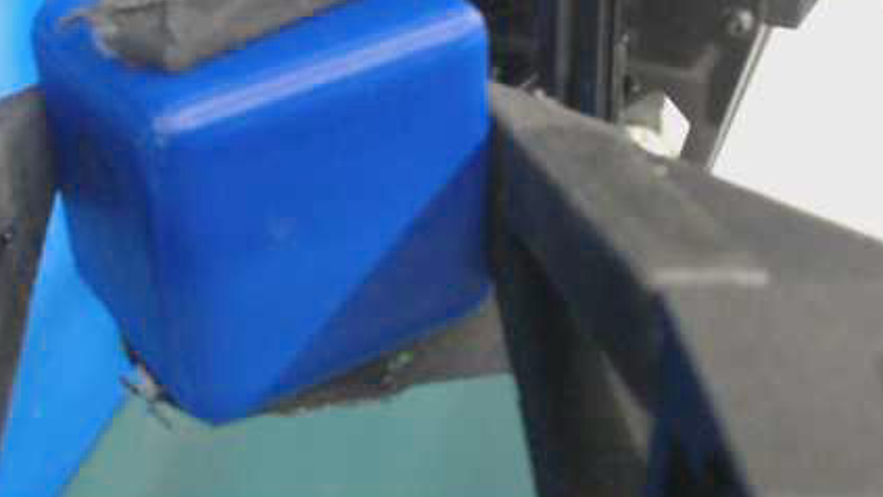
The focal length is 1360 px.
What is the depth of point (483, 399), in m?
0.73
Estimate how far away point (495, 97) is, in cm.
14.6
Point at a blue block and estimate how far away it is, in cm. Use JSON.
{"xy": [276, 201], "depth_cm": 13.1}
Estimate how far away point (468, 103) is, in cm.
14.0
